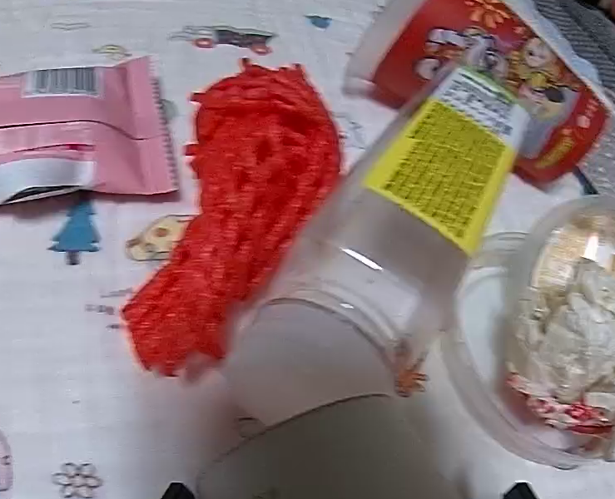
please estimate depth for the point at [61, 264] About 15.9 centimeters
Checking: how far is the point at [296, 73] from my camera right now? About 16.3 centimeters
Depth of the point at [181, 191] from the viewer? About 18.9 centimeters
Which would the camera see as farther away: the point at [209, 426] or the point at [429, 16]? The point at [429, 16]
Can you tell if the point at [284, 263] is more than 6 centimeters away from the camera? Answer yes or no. Yes
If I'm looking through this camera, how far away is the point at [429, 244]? About 12.9 centimeters
